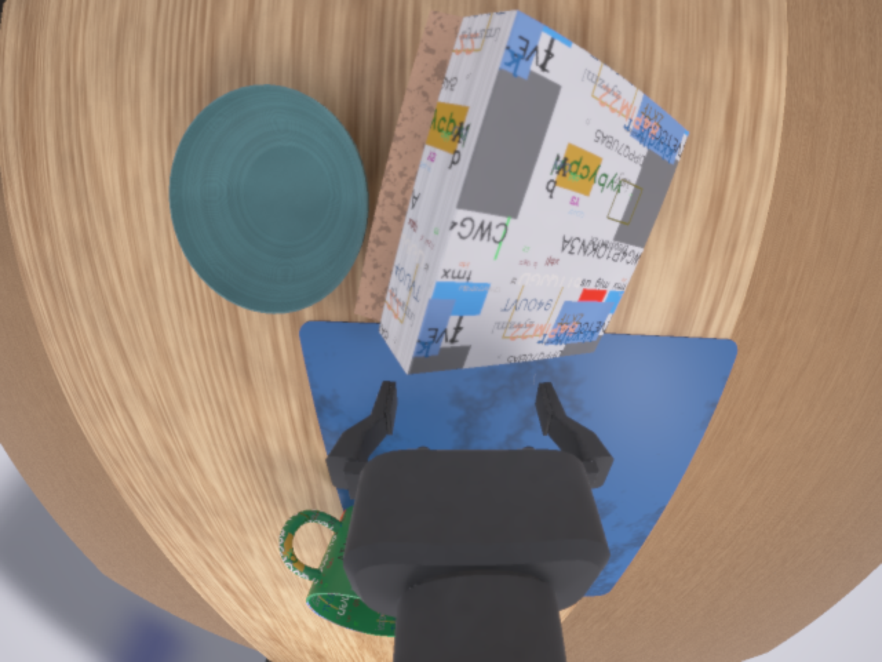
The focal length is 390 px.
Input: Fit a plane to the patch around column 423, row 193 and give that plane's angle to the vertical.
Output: 36°
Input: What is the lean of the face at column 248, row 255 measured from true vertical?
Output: 53°
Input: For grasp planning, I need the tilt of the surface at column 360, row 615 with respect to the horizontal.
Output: 88°
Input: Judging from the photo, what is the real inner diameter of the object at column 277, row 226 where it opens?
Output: 98mm
